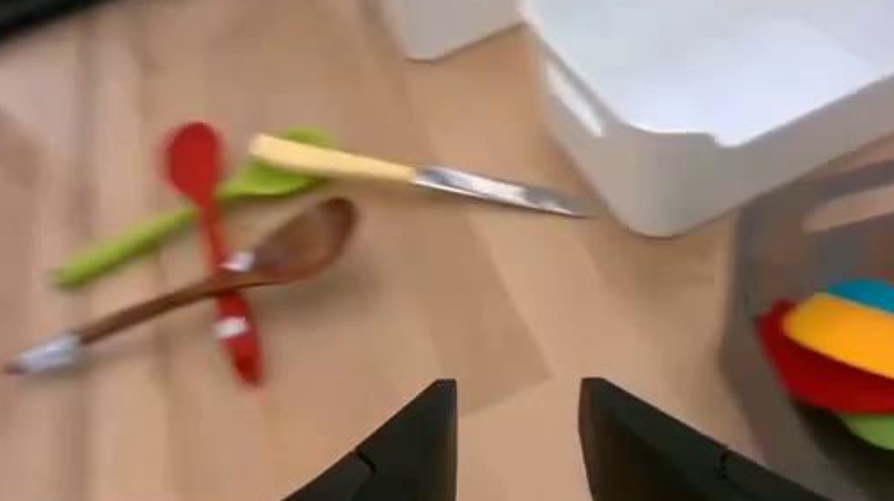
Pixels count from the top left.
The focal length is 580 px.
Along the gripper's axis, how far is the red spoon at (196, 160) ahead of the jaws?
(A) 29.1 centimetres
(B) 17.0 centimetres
A

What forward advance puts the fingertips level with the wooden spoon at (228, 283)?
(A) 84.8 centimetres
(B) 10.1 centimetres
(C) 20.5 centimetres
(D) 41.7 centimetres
C

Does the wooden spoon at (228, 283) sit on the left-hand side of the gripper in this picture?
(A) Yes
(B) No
A

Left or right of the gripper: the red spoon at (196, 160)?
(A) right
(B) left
B

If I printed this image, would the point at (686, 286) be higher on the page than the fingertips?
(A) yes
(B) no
A

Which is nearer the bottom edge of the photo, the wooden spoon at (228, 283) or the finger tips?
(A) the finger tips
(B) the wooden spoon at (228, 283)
A

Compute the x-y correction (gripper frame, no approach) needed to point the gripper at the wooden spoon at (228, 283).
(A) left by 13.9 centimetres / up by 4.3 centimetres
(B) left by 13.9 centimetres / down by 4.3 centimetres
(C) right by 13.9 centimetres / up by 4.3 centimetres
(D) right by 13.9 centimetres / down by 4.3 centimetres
B

